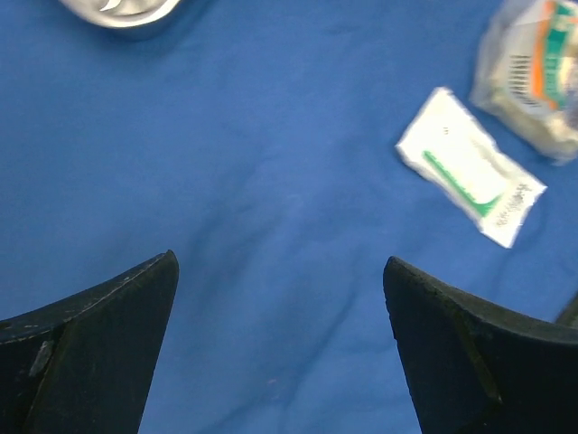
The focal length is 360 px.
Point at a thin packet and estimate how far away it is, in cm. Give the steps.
Location: (444, 145)
Opposite edges: (448, 194), (495, 143)
Size in pixels = sqrt((495 - 448)^2 + (194 - 143)^2) = 69 px
True size: about 5.2 cm
Distance from the camera = focal length * true size / size in pixels = 360 * 5.2 / 69 = 27.1 cm
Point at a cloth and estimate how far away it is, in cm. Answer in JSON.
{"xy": [229, 140], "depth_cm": 21.9}
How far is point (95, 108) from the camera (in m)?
0.20
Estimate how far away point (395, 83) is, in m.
0.24
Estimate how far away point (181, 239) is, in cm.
22.0
